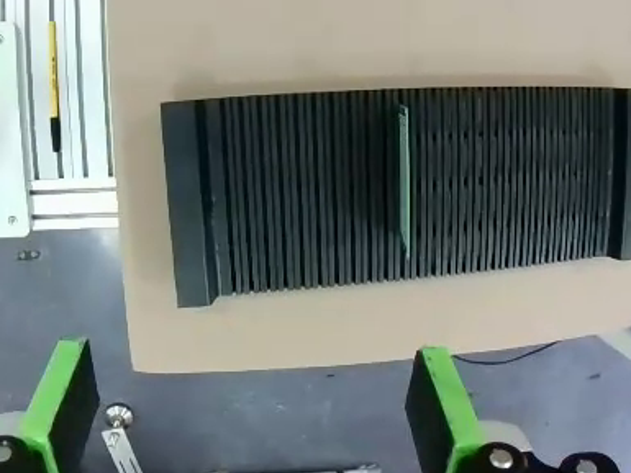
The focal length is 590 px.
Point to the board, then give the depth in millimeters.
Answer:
(405, 180), 481 millimeters

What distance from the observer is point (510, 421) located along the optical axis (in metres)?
1.773

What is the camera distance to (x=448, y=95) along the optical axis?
0.519 metres

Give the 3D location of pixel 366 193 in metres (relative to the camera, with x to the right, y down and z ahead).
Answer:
(0.046, -0.038, 0.530)

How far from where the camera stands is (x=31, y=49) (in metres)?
0.581

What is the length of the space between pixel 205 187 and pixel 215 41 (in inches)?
5.15

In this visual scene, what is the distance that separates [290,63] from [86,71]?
0.823 ft

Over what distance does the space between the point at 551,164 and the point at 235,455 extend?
1386 millimetres

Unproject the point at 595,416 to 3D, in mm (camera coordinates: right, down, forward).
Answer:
(987, 632, 1833)

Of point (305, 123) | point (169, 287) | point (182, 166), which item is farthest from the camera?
point (169, 287)

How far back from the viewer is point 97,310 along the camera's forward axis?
1.462 meters

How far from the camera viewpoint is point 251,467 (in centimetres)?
166.6

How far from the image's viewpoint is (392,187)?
534 mm

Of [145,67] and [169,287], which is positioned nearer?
[145,67]

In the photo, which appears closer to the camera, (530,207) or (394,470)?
(530,207)

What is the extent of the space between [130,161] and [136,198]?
0.115 feet

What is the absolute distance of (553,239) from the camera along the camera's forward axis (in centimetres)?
57.5

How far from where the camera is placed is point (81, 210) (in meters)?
0.640

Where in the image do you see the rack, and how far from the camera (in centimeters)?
(276, 197), 51.4 centimeters
